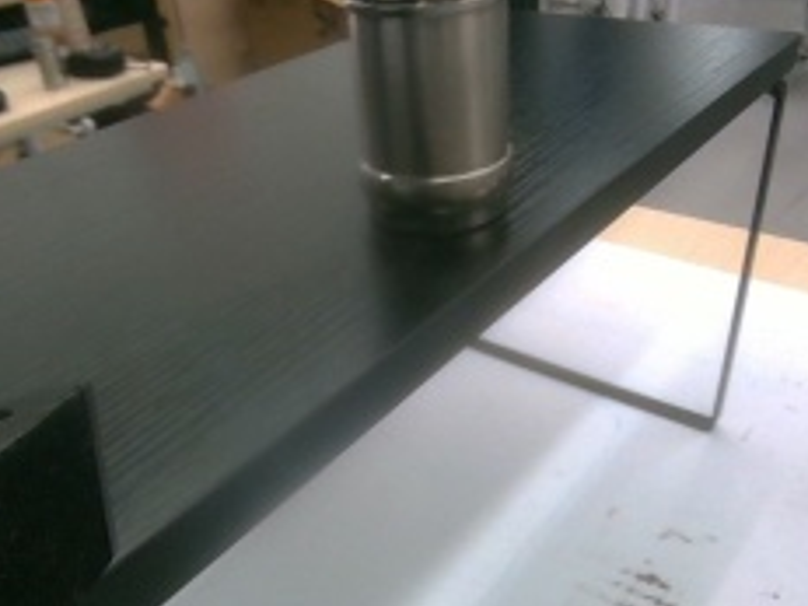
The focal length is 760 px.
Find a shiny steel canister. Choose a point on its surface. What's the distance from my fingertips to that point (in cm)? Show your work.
Where the fingertips would meet: pixel (468, 433), depth: about 11.4 cm
Shiny steel canister: pixel (431, 8), depth: about 16.8 cm
Ahead = object depth - fingertip depth = 16.8 - 11.4 = 5.4 cm
Right of the fingertips: about -0.3 cm
Down from the fingertips: about -9.1 cm
Straight-line distance = sqrt(ahead^2 + right^2 + down^2) = sqrt(5.4^2 + (-0.3)^2 + (-9.1)^2) = 10.6 cm
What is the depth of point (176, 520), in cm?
12.8
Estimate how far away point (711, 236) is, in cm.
66.3
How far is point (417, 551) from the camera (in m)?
0.40
